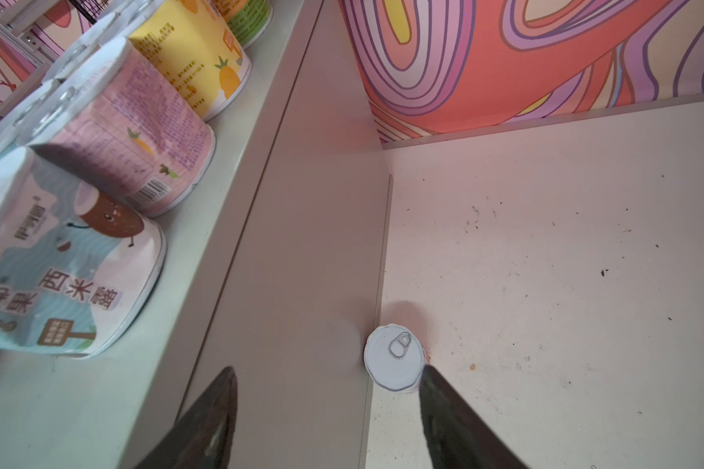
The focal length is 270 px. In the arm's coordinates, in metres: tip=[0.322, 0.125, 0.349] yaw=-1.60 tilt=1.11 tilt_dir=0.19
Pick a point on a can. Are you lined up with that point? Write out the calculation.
Can: at (59, 257)
Spot straight below the gripper: (422, 410)
Gap right in the image ≈ -0.092 m
Gap up in the image ≈ 0.042 m
Image right, in the arm's axes = (cos(yaw), sin(yaw)) = (cos(-1.60), sin(-1.60)) = (-0.029, -1.000)
Image up, in the arm's axes = (-sin(yaw), cos(yaw)) = (1.000, -0.029)
Move = gap right * image right + gap up * image up = -0.092 * (-0.029, -1.000) + 0.042 * (1.000, -0.029) = (0.045, 0.091) m
Goal = tip + move = (0.322, 0.125) + (0.045, 0.091) = (0.367, 0.216) m
Distance to move = sqrt(0.045^2 + 0.091^2) = 0.102 m
Lined up (within 0.02 m)? 0.102 >= 0.02, so no
